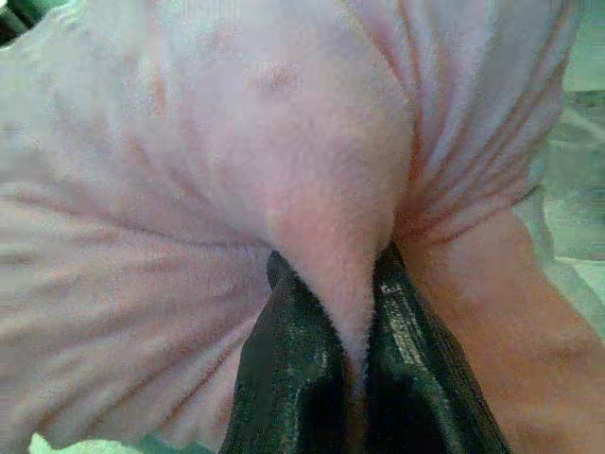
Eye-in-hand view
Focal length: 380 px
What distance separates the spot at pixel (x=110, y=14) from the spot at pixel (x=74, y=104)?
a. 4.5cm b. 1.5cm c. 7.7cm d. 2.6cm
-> d. 2.6cm
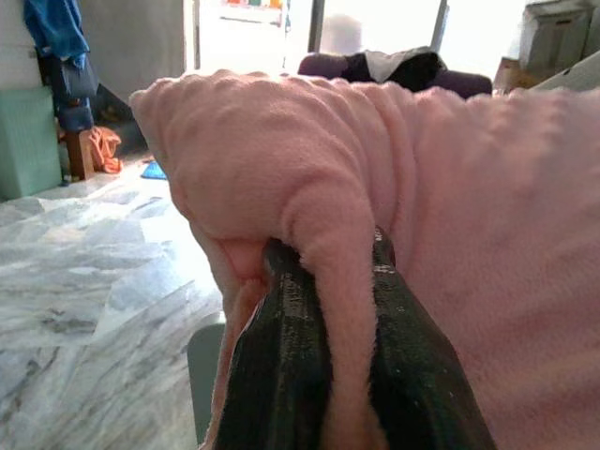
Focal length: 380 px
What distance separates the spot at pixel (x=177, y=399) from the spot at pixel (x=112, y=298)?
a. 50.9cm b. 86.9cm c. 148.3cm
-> a. 50.9cm
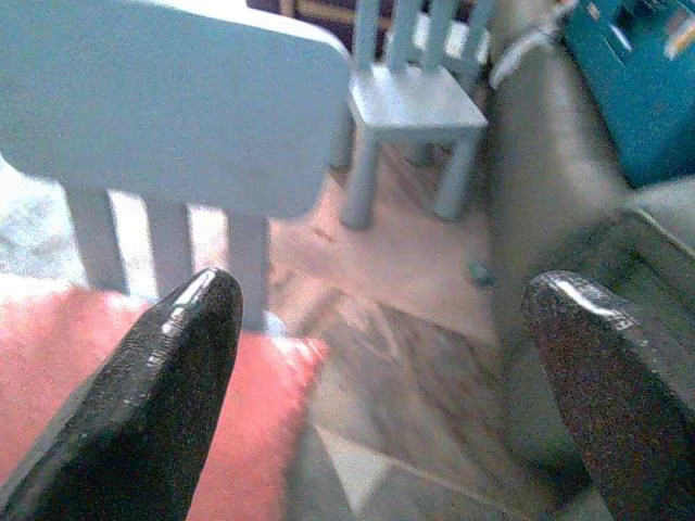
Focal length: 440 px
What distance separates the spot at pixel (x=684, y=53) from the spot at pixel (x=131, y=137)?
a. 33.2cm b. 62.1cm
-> b. 62.1cm
